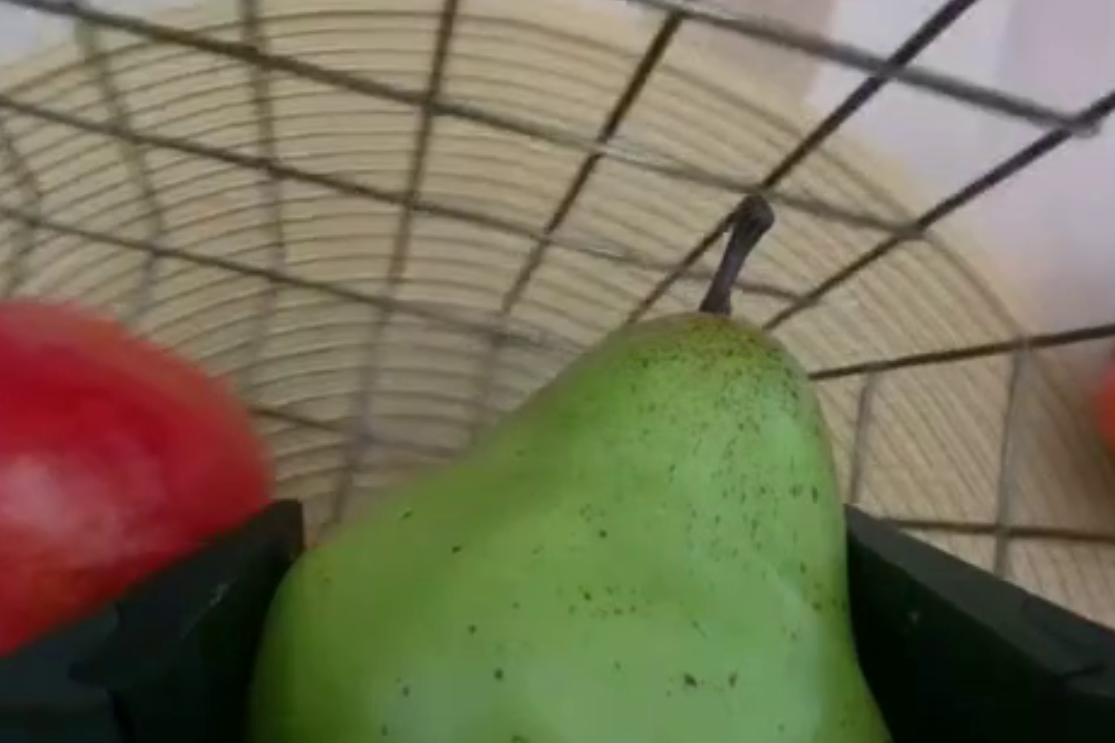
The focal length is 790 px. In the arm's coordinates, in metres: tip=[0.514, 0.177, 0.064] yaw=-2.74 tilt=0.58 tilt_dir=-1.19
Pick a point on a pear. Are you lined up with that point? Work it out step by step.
Pear: at (557, 652)
Spot straight below the gripper: (532, 534)
Offset right in the image ≈ -0.003 m
Offset up in the image ≈ -0.013 m
Image right, in the arm's axes = (cos(yaw), sin(yaw)) = (cos(-2.74), sin(-2.74)) = (-0.920, -0.391)
Image up, in the arm's axes = (-sin(yaw), cos(yaw)) = (0.391, -0.920)
Move = offset right × image right + offset up × image up = -0.003 × (-0.920, -0.391) + (-0.013) × (0.391, -0.920) = (-0.002, 0.013) m
Goal = tip + move = (0.514, 0.177) + (-0.002, 0.013) = (0.512, 0.190) m
Length of the move = √((-0.002)² + 0.013²) = 0.013 m
Lined up (within 0.02 m)? 0.013 < 0.02, so yes
